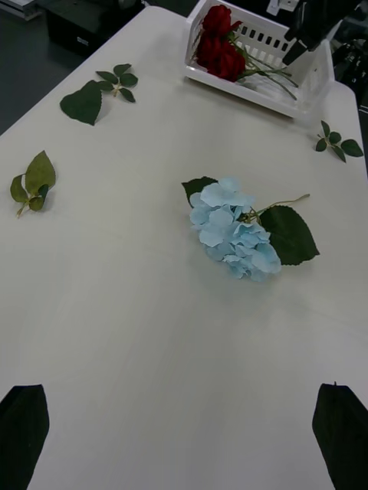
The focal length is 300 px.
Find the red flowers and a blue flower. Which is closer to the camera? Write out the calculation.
Red flowers: at (218, 50), depth ≈ 73.8 cm
Blue flower: at (234, 236), depth ≈ 42.4 cm
Compare the depths: 42.4 < 73.8
Answer: blue flower
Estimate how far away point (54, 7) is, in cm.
195.9
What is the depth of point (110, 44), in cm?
76.1
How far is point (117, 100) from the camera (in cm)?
64.3
